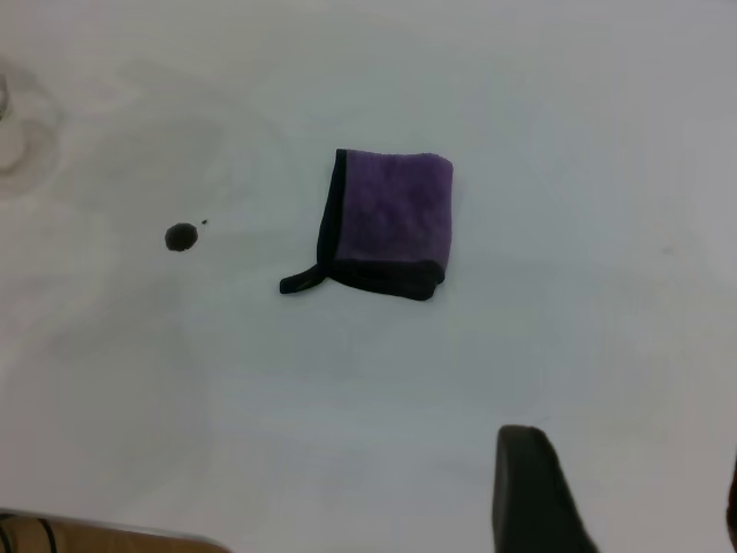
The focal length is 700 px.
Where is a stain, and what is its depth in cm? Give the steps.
Pixel: (180, 236)
Opposite edges: (165, 237), (197, 237)
Apparent size = 197 - 165 = 32 px
Physical size ≈ 2.6 cm
Depth = focal length · physical size / apparent size = 700 · 2.6 / 32 = 56.9 cm
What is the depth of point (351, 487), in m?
0.469
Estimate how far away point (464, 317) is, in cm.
52.9
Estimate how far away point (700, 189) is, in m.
0.581
